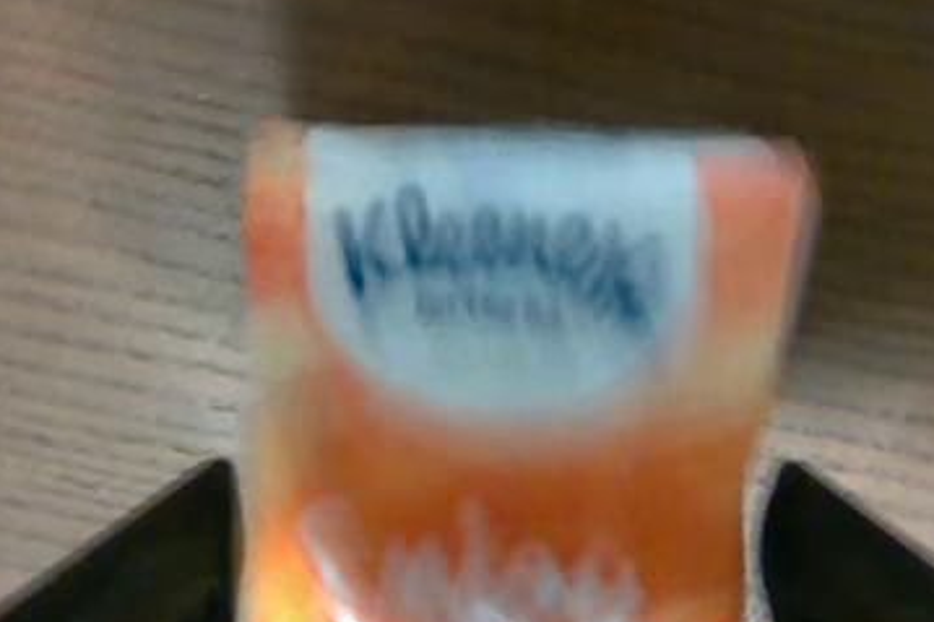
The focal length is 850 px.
Relative to the jaws, the side-to-side position of the soft flushable wipes pack is 4 millimetres right.
